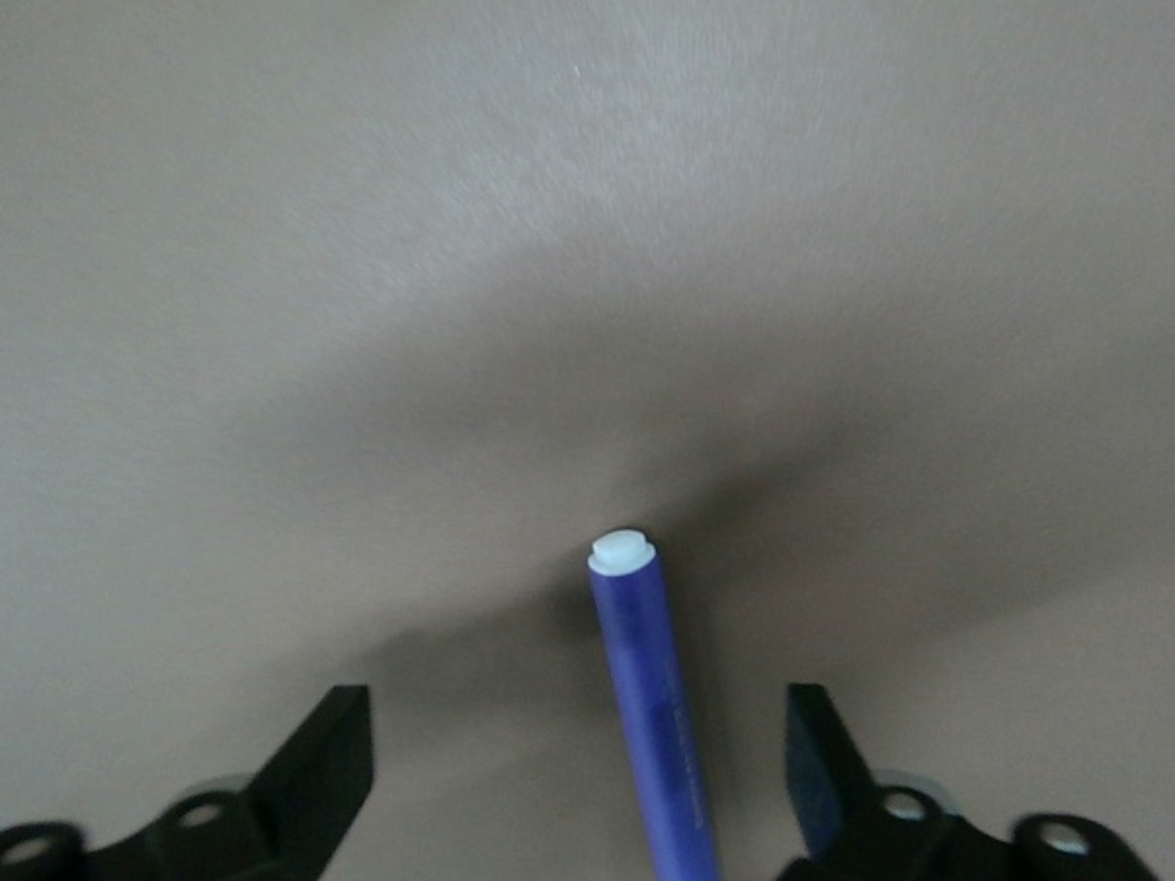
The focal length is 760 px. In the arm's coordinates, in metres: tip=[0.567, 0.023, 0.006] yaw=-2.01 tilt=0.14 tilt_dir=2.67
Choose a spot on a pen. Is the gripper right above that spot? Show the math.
Pen: pixel (652, 725)
Where the gripper would land: (582, 673)
Gap right in the picture ≈ 0.017 m
Gap up in the picture ≈ -0.008 m
Picture right, in the arm's axes = (cos(yaw), sin(yaw)) = (cos(-2.01), sin(-2.01)) = (-0.425, -0.905)
Picture up, in the arm's axes = (-sin(yaw), cos(yaw)) = (0.905, -0.425)
Move = gap right · picture right + gap up · picture up = 0.017 · (-0.425, -0.905) + (-0.008) · (0.905, -0.425) = (-0.014, -0.012) m
Goal = tip + move = (0.567, 0.023) + (-0.014, -0.012) = (0.553, 0.011) m
Distance to move = √((-0.014)² + (-0.012)²) = 0.018 m
Lined up (within 0.02 m)? 0.018 < 0.02, so yes
